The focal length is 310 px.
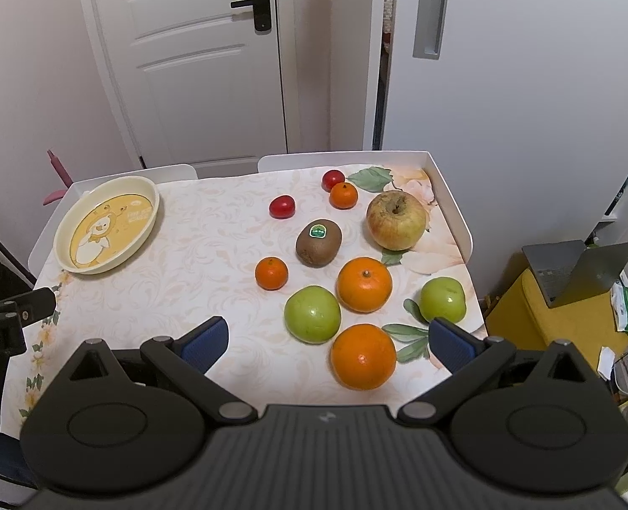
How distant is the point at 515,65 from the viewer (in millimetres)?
395

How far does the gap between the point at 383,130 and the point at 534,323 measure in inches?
25.33

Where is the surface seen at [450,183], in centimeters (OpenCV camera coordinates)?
(29.4, -15.4, 61.8)

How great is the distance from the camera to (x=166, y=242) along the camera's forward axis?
409 mm

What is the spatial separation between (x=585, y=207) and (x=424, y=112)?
27.89 inches

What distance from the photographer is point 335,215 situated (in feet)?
1.409

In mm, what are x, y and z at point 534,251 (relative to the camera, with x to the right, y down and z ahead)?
(652, -4, 762)

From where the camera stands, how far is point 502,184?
0.625 metres

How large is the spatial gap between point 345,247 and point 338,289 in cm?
8.2

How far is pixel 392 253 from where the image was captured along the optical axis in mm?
384

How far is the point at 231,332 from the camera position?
1.060 feet

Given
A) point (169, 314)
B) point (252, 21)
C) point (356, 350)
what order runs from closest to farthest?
1. point (356, 350)
2. point (169, 314)
3. point (252, 21)

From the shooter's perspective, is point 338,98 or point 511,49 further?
point 338,98

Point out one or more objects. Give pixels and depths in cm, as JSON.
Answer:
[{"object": "yellow stool", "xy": [514, 306], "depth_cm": 78.6}, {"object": "laptop", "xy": [582, 271], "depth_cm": 55.6}, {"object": "cream plate", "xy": [151, 197], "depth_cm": 44.4}, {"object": "kiwi", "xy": [319, 243], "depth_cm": 35.5}, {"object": "yellowish apple", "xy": [396, 220], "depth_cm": 34.6}]

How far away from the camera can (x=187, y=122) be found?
49.88 inches

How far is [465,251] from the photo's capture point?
36.0cm

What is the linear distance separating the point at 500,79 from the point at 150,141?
1.467 m
